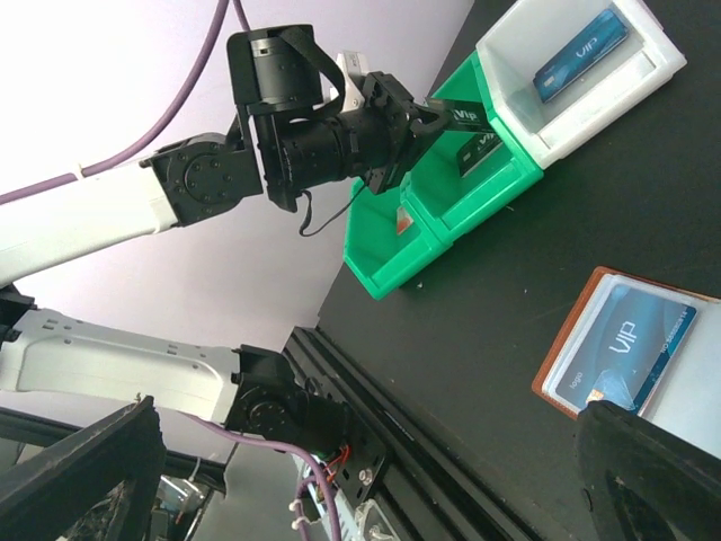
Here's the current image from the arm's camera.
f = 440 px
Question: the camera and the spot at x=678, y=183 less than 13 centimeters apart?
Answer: nope

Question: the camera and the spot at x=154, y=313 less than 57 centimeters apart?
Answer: nope

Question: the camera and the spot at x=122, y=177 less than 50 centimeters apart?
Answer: yep

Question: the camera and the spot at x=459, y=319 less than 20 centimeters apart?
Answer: nope

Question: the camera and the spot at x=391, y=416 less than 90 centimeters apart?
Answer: yep

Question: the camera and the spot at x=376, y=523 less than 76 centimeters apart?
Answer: yep

